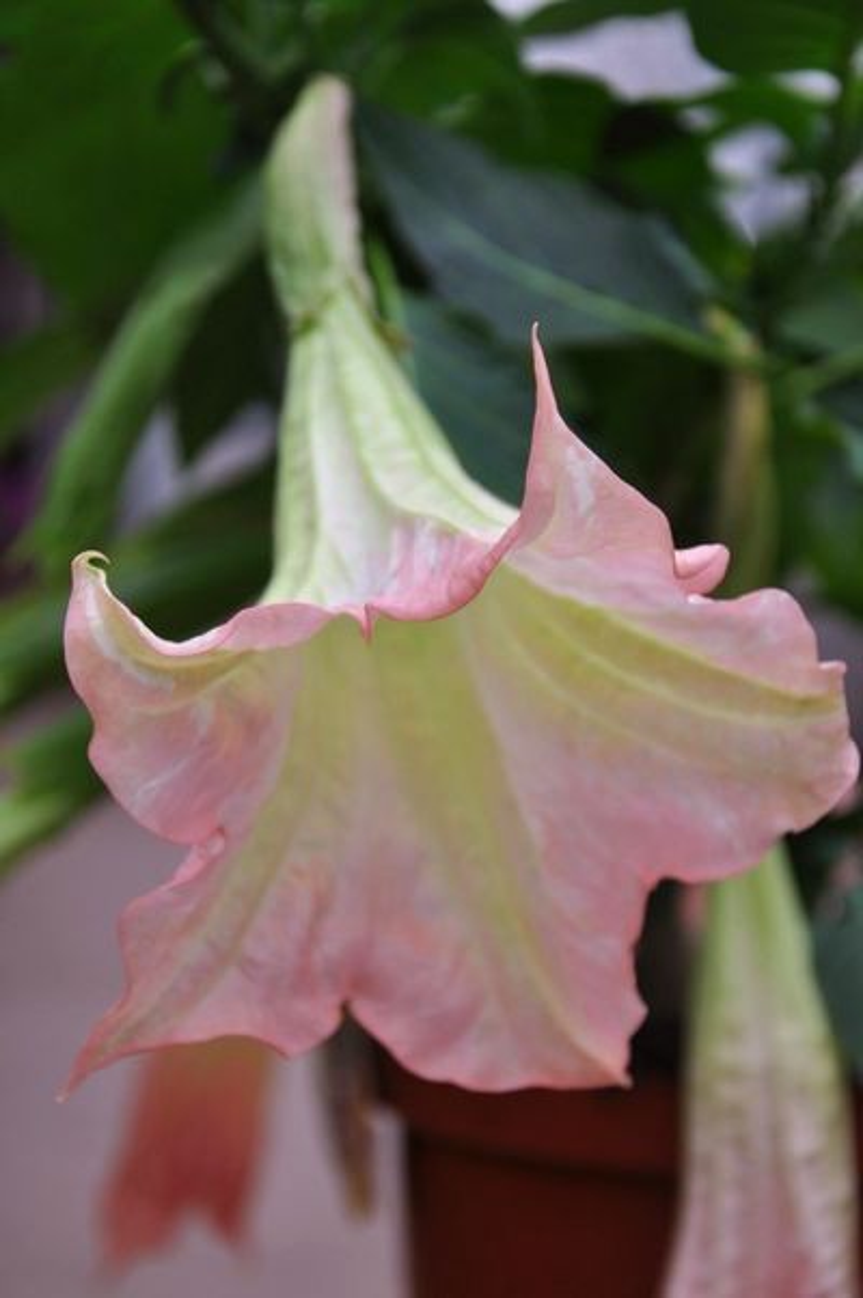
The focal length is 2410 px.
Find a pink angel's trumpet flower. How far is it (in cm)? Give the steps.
Pixel: (439, 727)
Endpoints: (326, 80), (473, 1081)
Size in pixels = √((473 − 326)² + (1081 − 80)²) = 1012 px
Real size ≈ 22.2 cm
Distance from the camera = focal length × real size / size in pixels = 2410 × 22.2 / 1012 = 52.9 cm
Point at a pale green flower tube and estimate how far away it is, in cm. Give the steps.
Pixel: (762, 1111)
Endpoints: (766, 857), (766, 1296)
Size in pixels = 1296 − 857 = 439 px
Real size ≈ 11.7 cm
Distance from the camera = focal length × real size / size in pixels = 2410 × 11.7 / 439 = 64.2 cm
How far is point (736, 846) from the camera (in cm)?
51.0
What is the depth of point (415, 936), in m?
0.546
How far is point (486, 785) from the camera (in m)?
0.550
